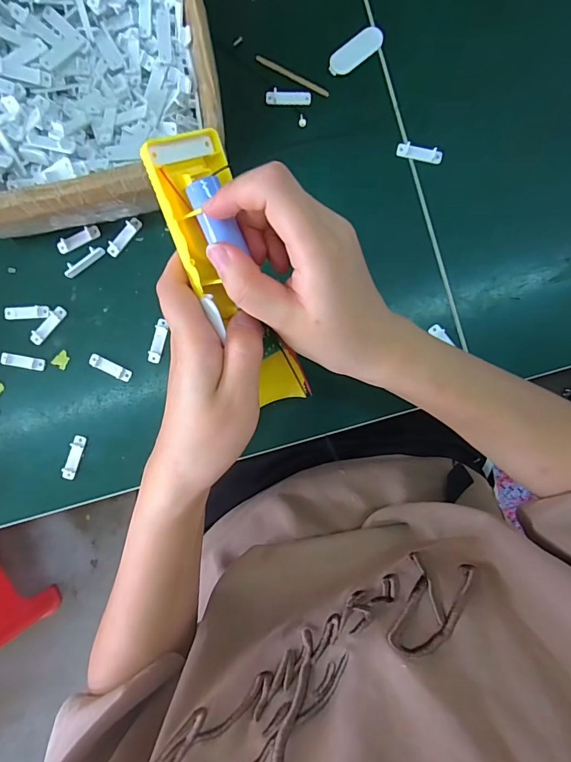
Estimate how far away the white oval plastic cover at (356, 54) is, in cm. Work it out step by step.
Opposite edges: (329, 72), (382, 31)
True size ≈ 5.5 cm
Apparent size = √((382 − 329)² + (72 − 31)²) = 67 px
Focal length ≈ 410 px
Depth = focal length × true size ÷ apparent size = 410 × 5.5 ÷ 67 = 33.7 cm
